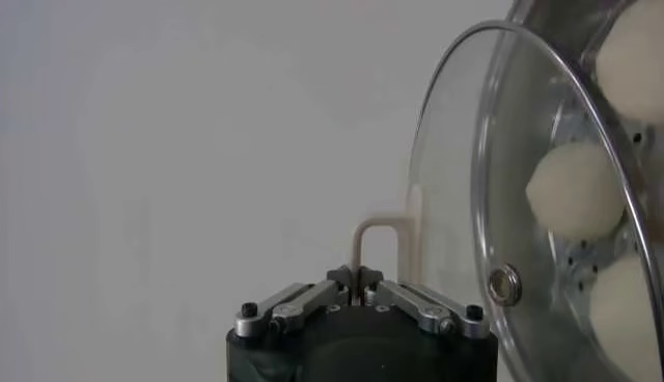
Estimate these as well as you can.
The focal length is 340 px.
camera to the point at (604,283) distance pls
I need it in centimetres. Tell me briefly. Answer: It's 21 centimetres away.
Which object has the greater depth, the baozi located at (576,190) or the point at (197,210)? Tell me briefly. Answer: I'd go with the point at (197,210).
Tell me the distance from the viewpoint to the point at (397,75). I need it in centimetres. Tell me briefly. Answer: It's about 56 centimetres away.
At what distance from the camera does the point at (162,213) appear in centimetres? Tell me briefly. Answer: It's roughly 57 centimetres from the lens.
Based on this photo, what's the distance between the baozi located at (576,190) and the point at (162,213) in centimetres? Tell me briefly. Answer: 56 centimetres or so.
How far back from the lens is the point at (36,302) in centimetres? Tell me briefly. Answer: Close to 59 centimetres.
